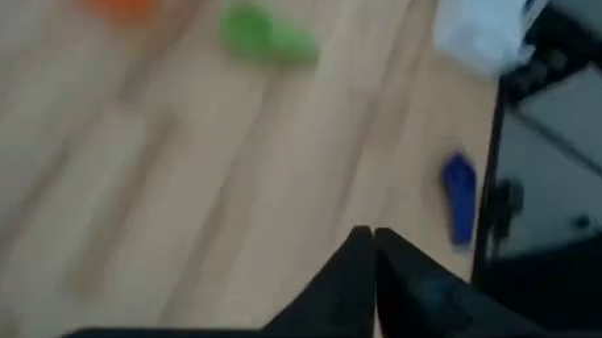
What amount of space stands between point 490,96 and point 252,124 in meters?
0.405

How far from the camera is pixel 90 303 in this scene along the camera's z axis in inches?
15.05

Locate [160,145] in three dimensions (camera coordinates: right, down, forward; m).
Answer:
(-0.142, -0.024, 0.448)

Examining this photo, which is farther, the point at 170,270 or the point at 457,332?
the point at 170,270

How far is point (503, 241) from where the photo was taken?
22.39 inches

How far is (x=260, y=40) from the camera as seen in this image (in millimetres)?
505

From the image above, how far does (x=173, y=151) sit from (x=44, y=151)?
0.111m

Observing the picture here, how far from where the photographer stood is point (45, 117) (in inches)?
16.44

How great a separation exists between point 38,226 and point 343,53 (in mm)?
399

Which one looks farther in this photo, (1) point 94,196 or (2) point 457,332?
(1) point 94,196

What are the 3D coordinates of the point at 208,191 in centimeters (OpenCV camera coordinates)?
(-9.4, 2.3, 45.1)

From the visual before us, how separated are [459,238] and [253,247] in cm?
27.2

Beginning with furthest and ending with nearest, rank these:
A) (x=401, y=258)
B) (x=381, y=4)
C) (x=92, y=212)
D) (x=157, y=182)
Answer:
(x=381, y=4)
(x=157, y=182)
(x=92, y=212)
(x=401, y=258)

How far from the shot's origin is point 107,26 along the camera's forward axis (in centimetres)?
46.7

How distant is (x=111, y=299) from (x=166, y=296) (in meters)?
0.046

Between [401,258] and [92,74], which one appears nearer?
[401,258]

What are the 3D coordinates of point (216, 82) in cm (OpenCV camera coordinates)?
(-9.4, -9.8, 49.4)

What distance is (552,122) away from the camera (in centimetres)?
214.7

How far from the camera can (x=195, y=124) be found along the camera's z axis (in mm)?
469

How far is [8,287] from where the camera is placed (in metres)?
0.366

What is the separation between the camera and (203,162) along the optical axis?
45.9 centimetres

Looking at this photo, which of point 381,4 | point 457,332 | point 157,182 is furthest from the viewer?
point 381,4

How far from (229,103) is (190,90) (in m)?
0.044
